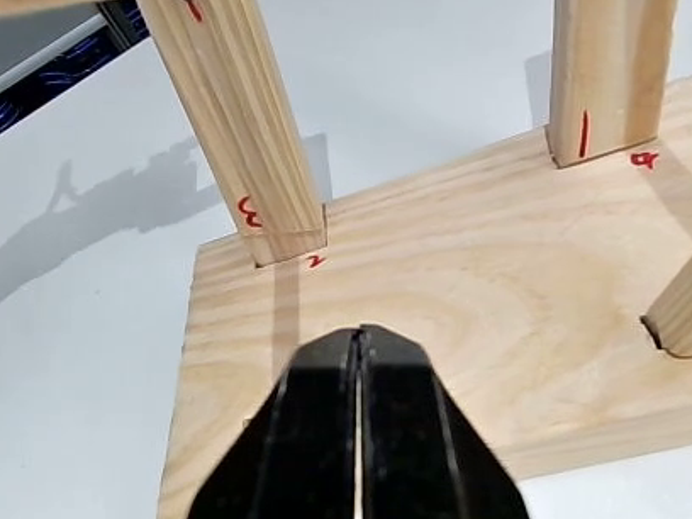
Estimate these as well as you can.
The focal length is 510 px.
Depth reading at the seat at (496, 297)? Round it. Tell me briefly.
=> 17 cm or so.
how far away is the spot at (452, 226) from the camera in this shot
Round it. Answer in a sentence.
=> That's 21 cm.
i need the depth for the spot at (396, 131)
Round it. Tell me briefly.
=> 32 cm from the camera.
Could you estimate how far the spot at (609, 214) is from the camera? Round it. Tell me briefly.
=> 18 cm or so.
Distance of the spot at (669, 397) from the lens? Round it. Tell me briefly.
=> Depth: 13 cm.
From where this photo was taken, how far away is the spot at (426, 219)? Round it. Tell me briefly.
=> 21 cm.
